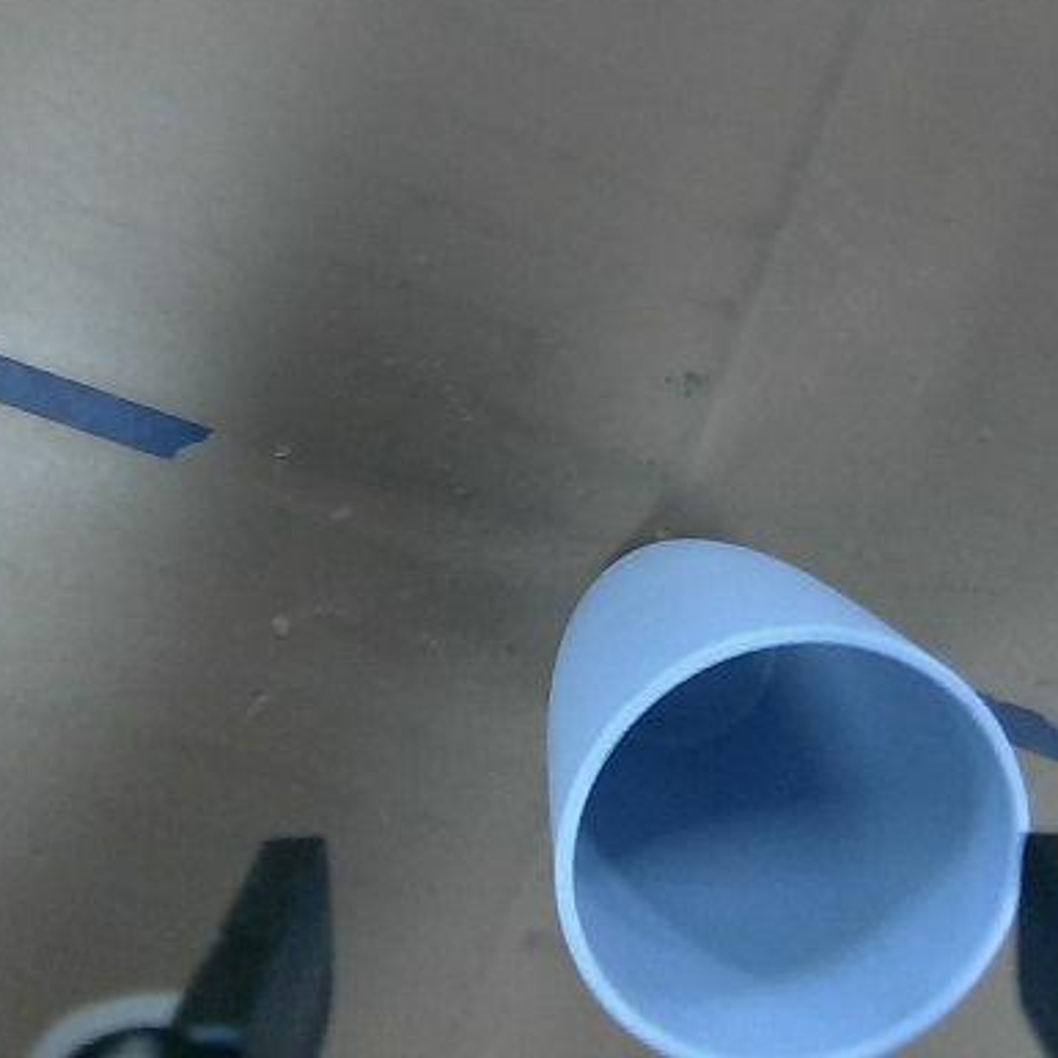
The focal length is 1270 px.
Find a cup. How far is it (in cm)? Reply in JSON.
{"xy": [792, 809], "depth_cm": 27.7}
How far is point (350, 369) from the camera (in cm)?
29.0
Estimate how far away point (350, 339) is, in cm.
28.9
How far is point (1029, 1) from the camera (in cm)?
29.2
